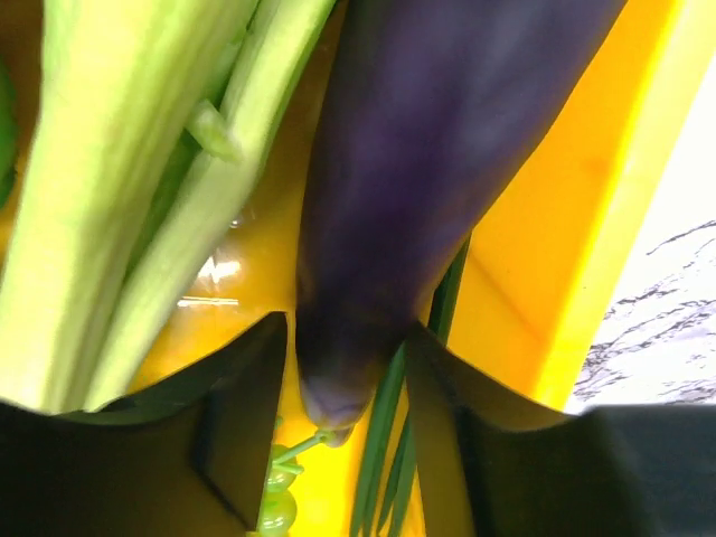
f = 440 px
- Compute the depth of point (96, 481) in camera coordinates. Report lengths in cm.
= 3.6
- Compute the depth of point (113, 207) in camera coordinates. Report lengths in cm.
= 8.5
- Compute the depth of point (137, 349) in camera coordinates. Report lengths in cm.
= 10.2
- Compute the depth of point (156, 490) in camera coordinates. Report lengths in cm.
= 4.6
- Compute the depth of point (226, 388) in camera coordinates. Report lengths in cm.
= 8.5
